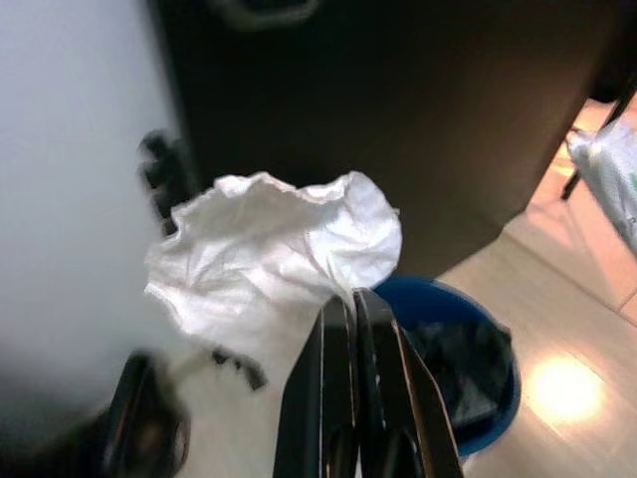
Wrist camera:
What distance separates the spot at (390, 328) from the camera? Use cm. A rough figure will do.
8 cm.

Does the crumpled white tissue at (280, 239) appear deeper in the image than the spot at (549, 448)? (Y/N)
N

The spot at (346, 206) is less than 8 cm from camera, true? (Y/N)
N

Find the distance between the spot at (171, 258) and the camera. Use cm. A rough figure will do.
Roughly 11 cm.

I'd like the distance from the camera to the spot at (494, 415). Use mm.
The spot at (494, 415) sits about 581 mm away.

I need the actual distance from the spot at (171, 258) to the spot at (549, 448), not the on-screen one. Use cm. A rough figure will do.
About 94 cm, straight-line.

